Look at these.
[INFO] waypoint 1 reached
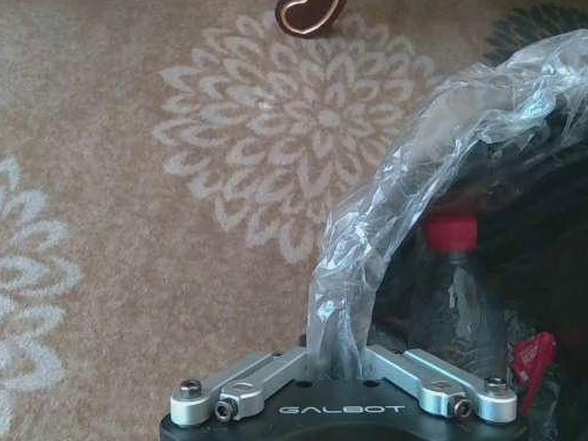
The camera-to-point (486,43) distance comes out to 0.762 m.
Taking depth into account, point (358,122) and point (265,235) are 0.221 m apart.
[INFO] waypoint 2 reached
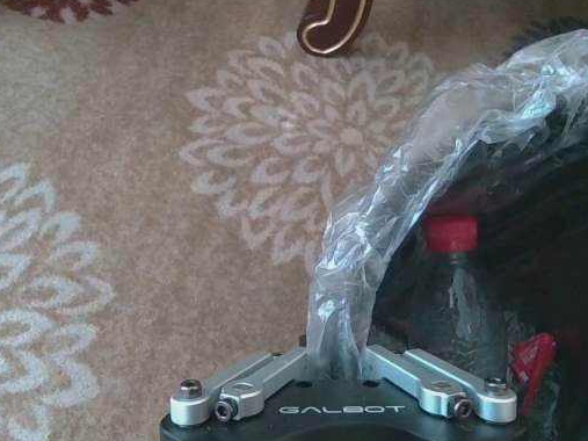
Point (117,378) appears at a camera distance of 0.451 m.
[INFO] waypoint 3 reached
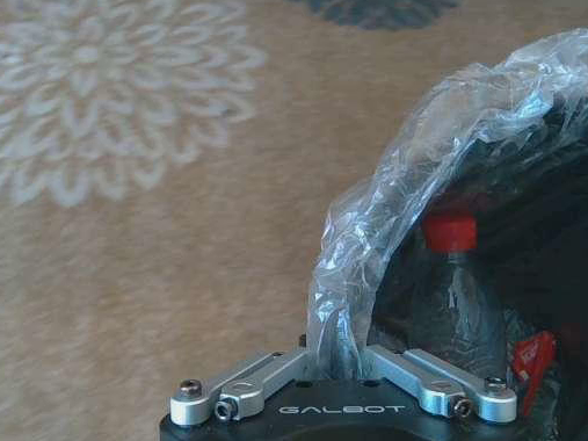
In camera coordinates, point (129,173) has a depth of 0.526 m.
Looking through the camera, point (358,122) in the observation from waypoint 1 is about 0.636 m away.
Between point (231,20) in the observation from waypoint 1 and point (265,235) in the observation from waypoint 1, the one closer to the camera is point (265,235) in the observation from waypoint 1.
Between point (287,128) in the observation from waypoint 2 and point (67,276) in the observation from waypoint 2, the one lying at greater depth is point (287,128) in the observation from waypoint 2.
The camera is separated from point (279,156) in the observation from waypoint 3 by 0.564 m.
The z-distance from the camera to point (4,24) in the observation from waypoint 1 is 0.613 m.
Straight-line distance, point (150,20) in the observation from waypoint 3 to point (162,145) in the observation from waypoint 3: 0.211 m.
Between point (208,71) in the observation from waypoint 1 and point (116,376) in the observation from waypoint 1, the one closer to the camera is point (116,376) in the observation from waypoint 1.
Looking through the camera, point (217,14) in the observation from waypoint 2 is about 0.722 m away.
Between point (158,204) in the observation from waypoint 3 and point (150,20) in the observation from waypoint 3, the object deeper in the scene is point (150,20) in the observation from waypoint 3.
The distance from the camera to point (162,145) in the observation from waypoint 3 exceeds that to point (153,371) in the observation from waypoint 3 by 0.117 m.
